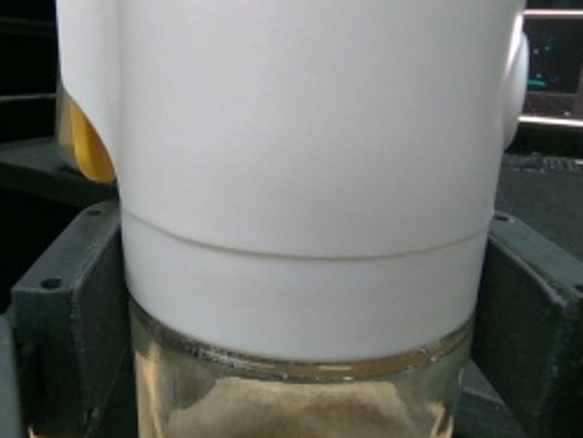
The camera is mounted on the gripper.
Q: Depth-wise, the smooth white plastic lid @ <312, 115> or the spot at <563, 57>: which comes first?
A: smooth white plastic lid @ <312, 115>
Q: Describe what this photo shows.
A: A container with a tall white plastic upper part and a clear lower part fills the middle of the view, with something pale visible through the clear part. Dark gripper jaws sit on either side of it. The background is mostly dark, with a yellow patch at the left and some bright strips at the upper right.
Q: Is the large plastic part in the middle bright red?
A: No, it's white.
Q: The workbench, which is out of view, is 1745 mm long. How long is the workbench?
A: The workbench is 1745 mm long.
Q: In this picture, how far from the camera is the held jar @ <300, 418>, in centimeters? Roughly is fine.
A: 7
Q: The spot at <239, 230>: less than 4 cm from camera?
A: no
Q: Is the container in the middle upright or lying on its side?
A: Upright.
